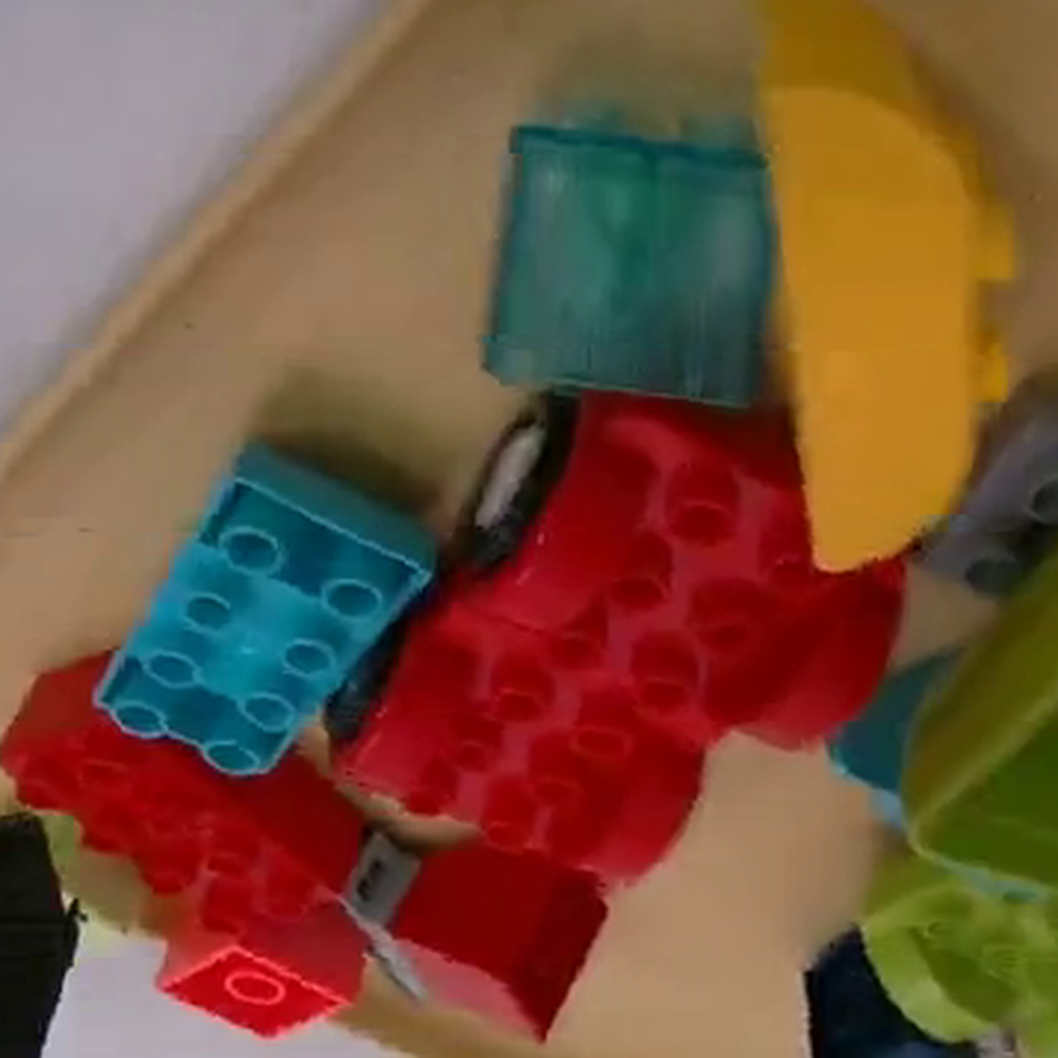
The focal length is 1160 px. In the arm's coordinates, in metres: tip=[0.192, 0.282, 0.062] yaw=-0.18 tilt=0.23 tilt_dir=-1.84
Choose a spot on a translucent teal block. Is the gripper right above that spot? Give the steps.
Translucent teal block: at (630, 264)
Spot straight below the gripper: (634, 397)
Offset right in the image ≈ -0.001 m
Offset up in the image ≈ 0.017 m
Image right, in the arm's axes = (cos(yaw), sin(yaw)) = (cos(-0.18), sin(-0.18)) = (0.984, -0.179)
Image up, in the arm's axes = (-sin(yaw), cos(yaw)) = (0.179, 0.984)
Move = offset right × image right + offset up × image up = -0.001 × (0.984, -0.179) + 0.017 × (0.179, 0.984) = (0.002, 0.017) m
Goal = tip + move = (0.192, 0.282) + (0.002, 0.017) = (0.194, 0.299) m
Distance to move = √(0.002² + 0.017²) = 0.017 m
Lined up (within 0.02 m)? 0.017 < 0.02, so yes
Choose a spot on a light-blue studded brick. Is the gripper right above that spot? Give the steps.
Light-blue studded brick: at (264, 607)
Spot straight below the gripper: (634, 397)
Offset right in the image ≈ -0.057 m
Offset up in the image ≈ -0.045 m
Image right, in the arm's axes = (cos(yaw), sin(yaw)) = (cos(-0.18), sin(-0.18)) = (0.984, -0.179)
Image up, in the arm's axes = (-sin(yaw), cos(yaw)) = (0.179, 0.984)
Move = offset right × image right + offset up × image up = -0.057 × (0.984, -0.179) + (-0.045) × (0.179, 0.984) = (-0.064, -0.034) m
Goal = tip + move = (0.192, 0.282) + (-0.064, -0.034) = (0.128, 0.248) m
Distance to move = √((-0.064)² + (-0.034)²) = 0.072 m
Lined up (within 0.02 m)? 0.072 ≥ 0.02, so no
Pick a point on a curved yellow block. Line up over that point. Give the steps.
Curved yellow block: at (867, 294)
Spot straight below the gripper: (634, 397)
Offset right in the image ≈ 0.026 m
Offset up in the image ≈ 0.021 m
Image right, in the arm's axes = (cos(yaw), sin(yaw)) = (cos(-0.18), sin(-0.18)) = (0.984, -0.179)
Image up, in the arm's axes = (-sin(yaw), cos(yaw)) = (0.179, 0.984)
Move = offset right × image right + offset up × image up = 0.026 × (0.984, -0.179) + 0.021 × (0.179, 0.984) = (0.029, 0.016) m
Goal = tip + move = (0.192, 0.282) + (0.029, 0.016) = (0.221, 0.298) m
Distance to move = √(0.029² + 0.016²) = 0.033 m
Lined up to begin with (within 0.02 m)? 0.033 ≥ 0.02, so no
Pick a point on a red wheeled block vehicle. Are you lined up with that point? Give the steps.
Red wheeled block vehicle: at (625, 613)
Spot straight below the gripper: (634, 397)
Offset right in the image ≈ -0.001 m
Offset up in the image ≈ -0.037 m
Image right, in the arm's axes = (cos(yaw), sin(yaw)) = (cos(-0.18), sin(-0.18)) = (0.984, -0.179)
Image up, in the arm's axes = (-sin(yaw), cos(yaw)) = (0.179, 0.984)
Move = offset right × image right + offset up × image up = -0.001 × (0.984, -0.179) + (-0.037) × (0.179, 0.984) = (-0.008, -0.036) m
Goal = tip + move = (0.192, 0.282) + (-0.008, -0.036) = (0.184, 0.246) m
Distance to move = √((-0.008)² + (-0.036)²) = 0.037 m
Lined up (within 0.02 m)? 0.037 ≥ 0.02, so no
